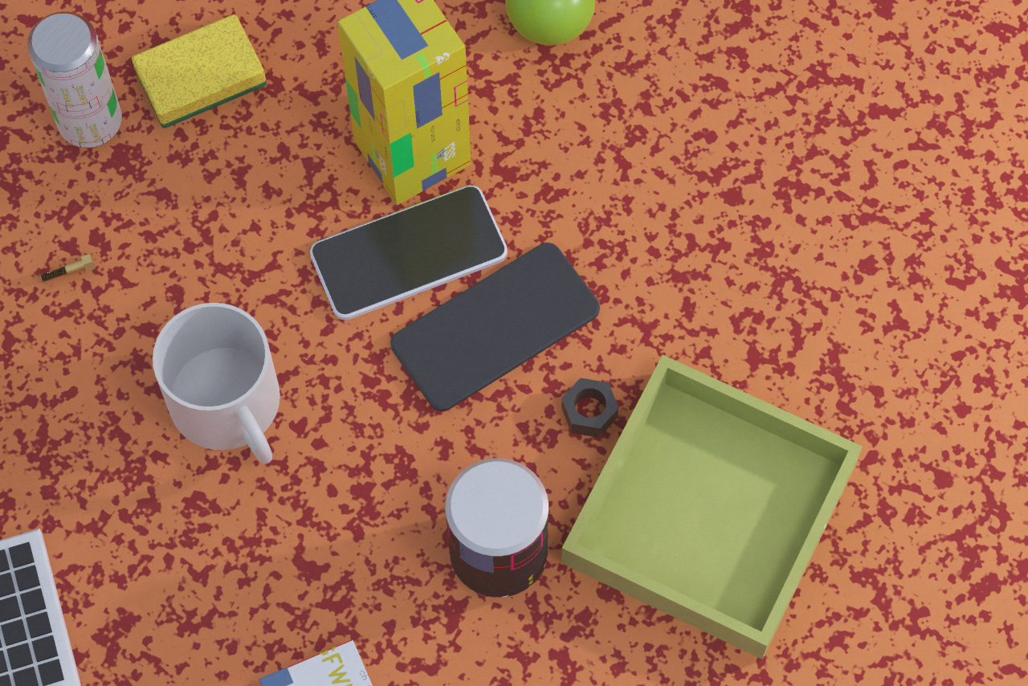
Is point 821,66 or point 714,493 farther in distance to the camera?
point 821,66

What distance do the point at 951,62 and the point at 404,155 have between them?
1.534 feet

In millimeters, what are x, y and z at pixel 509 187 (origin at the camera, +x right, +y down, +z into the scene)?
(-4, -125, 1966)

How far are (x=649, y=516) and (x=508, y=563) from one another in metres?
0.148

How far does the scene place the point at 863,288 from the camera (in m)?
1.930

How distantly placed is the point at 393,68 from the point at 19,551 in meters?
0.457

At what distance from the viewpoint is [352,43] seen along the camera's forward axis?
179.9cm

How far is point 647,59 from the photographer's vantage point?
2011 mm

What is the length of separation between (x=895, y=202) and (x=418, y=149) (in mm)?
387

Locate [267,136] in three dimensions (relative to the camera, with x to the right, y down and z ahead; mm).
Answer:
(-200, -168, 1986)

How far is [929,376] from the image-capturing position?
74.82 inches

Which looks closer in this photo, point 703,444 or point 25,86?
point 703,444

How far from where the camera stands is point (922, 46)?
2014 millimetres

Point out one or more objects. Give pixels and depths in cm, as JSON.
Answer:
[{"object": "mug", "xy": [218, 377], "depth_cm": 189.9}, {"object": "can", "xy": [497, 527], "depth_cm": 173.9}]

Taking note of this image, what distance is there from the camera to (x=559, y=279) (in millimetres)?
1925

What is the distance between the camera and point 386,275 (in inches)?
75.89

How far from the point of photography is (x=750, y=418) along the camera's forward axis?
1874 mm
